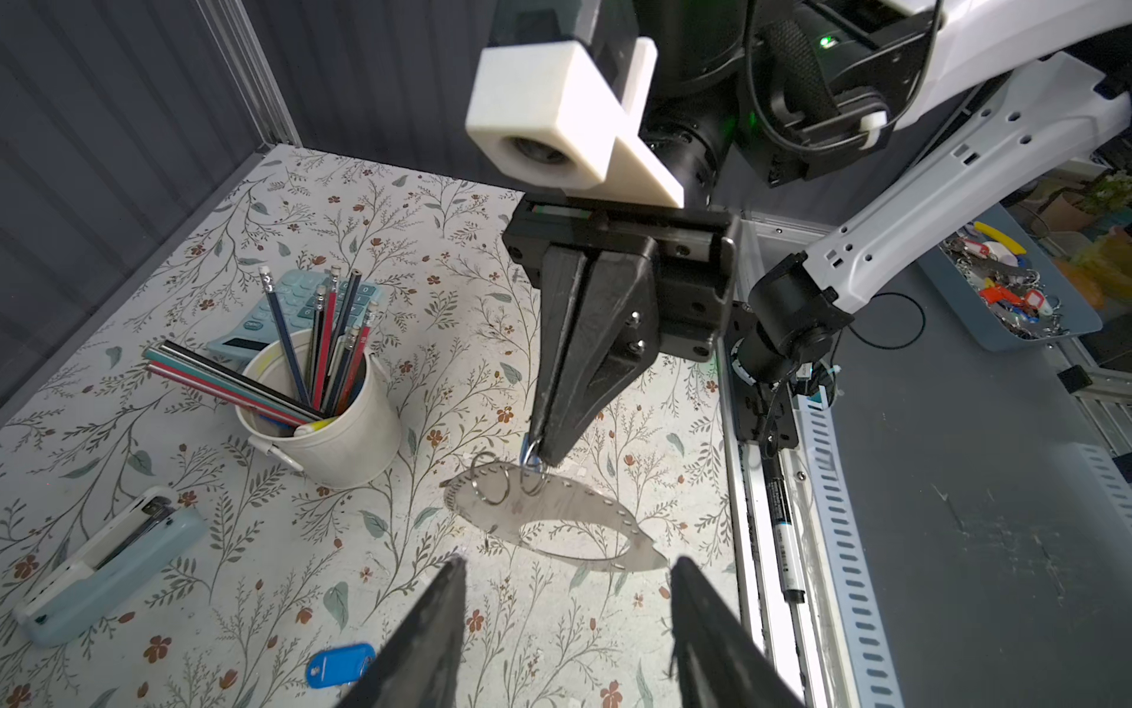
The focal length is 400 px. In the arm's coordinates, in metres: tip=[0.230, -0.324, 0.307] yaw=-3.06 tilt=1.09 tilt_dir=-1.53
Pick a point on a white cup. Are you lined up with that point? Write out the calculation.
White cup: pixel (344, 453)
Spot straight below the gripper: (536, 640)
Error right in the image ≈ -0.164 m
Error up in the image ≈ 0.118 m
Image right, in the arm's axes = (cos(yaw), sin(yaw)) = (cos(-3.06), sin(-3.06)) = (-0.997, -0.082)
Image up, in the arm's axes = (-sin(yaw), cos(yaw)) = (0.082, -0.997)
Move = error right × image right + error up × image up = -0.164 × (-0.997, -0.082) + 0.118 × (0.082, -0.997) = (0.173, -0.104) m
Target = tip + move = (0.230, -0.324) + (0.173, -0.104) = (0.403, -0.428) m
Distance to move = √(0.173² + (-0.104)²) = 0.202 m
Lined up (within 0.02 m)? 0.202 ≥ 0.02, so no
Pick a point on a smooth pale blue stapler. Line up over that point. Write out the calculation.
Smooth pale blue stapler: pixel (155, 529)
Spot straight below the gripper: (536, 640)
Error right in the image ≈ -0.309 m
Error up in the image ≈ 0.070 m
Image right, in the arm's axes = (cos(yaw), sin(yaw)) = (cos(-3.06), sin(-3.06)) = (-0.997, -0.082)
Image up, in the arm's axes = (-sin(yaw), cos(yaw)) = (0.082, -0.997)
Move = error right × image right + error up × image up = -0.309 × (-0.997, -0.082) + 0.070 × (0.082, -0.997) = (0.314, -0.044) m
Target = tip + move = (0.230, -0.324) + (0.314, -0.044) = (0.544, -0.368) m
Distance to move = √(0.314² + (-0.044)²) = 0.317 m
Lined up before the move (within 0.02 m)? 0.317 ≥ 0.02, so no
